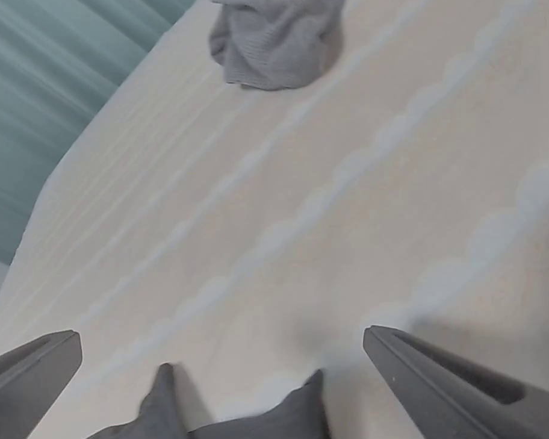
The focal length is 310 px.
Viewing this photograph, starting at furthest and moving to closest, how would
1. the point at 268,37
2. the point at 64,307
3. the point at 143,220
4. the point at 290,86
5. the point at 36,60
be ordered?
1. the point at 36,60
2. the point at 64,307
3. the point at 143,220
4. the point at 290,86
5. the point at 268,37

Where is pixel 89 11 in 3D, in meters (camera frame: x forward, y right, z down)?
(1.023, -0.789, -0.912)

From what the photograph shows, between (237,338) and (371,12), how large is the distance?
0.26m

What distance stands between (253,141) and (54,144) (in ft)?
5.56

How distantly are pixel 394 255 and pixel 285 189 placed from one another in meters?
0.08

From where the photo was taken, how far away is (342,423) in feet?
0.39

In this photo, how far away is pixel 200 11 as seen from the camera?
28.27 inches

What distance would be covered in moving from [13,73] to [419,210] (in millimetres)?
1768

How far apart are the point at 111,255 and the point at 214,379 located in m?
0.22

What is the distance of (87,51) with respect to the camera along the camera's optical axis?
44.87 inches

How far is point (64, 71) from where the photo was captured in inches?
45.95

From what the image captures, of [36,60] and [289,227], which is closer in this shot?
[289,227]

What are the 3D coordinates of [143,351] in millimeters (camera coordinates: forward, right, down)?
(208, -92, 99)

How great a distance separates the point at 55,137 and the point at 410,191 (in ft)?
5.92

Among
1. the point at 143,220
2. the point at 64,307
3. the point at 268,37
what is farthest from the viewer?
the point at 64,307

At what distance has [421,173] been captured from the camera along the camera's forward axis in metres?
0.15

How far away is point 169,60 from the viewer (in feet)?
2.09

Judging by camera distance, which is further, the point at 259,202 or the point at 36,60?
the point at 36,60

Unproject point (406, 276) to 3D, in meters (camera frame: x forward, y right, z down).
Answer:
(0.132, 0.056, 0.025)

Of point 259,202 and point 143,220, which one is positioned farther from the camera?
point 143,220

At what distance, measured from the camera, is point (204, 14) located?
25.76 inches

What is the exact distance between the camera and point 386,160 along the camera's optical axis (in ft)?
0.53

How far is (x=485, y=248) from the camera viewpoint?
0.12m
